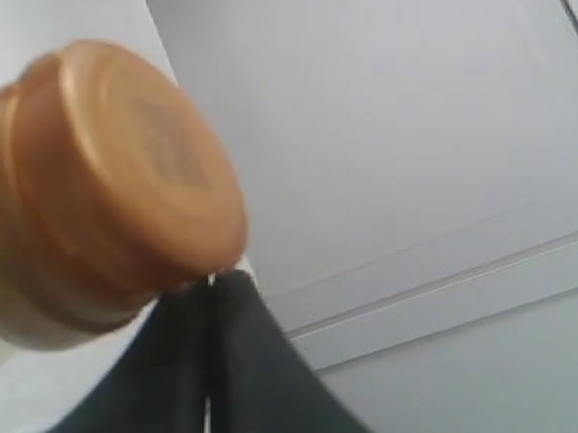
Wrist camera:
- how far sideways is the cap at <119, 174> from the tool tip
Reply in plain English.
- Just about 1.2 cm to the left.
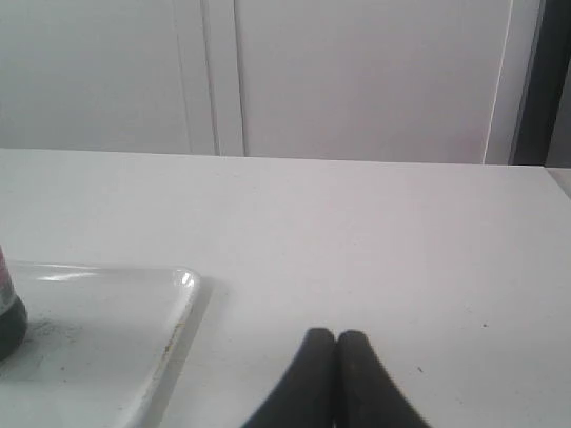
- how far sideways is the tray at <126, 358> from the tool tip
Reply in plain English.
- Just about 14.7 cm to the left.
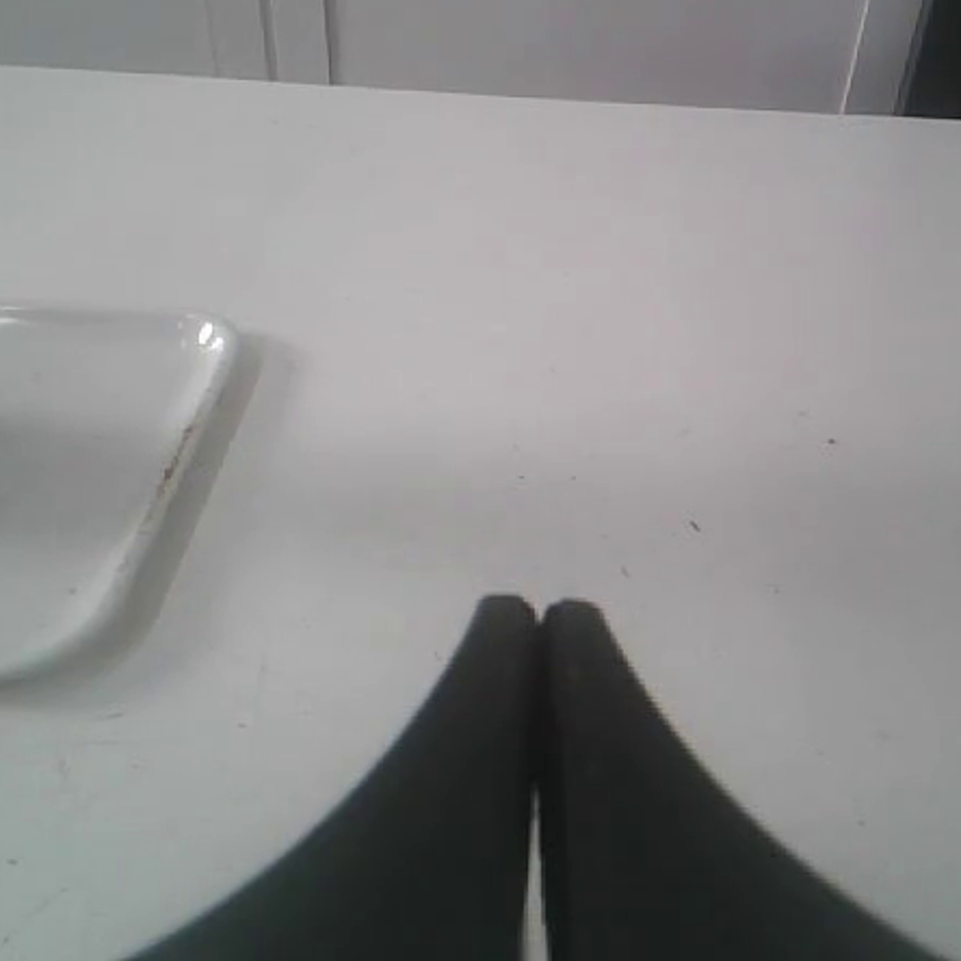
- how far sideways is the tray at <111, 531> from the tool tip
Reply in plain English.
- Just about 13.8 cm to the left.
